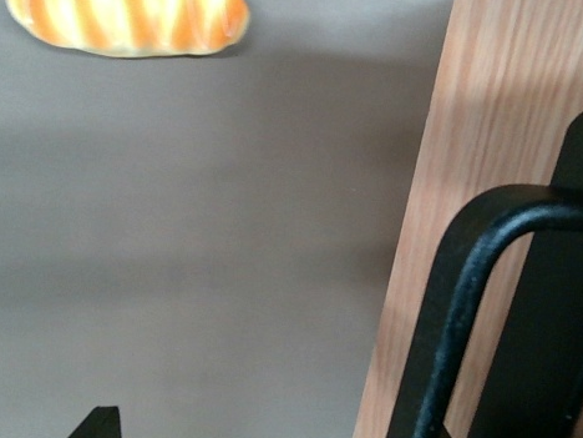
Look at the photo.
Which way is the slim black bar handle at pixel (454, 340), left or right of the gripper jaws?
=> right
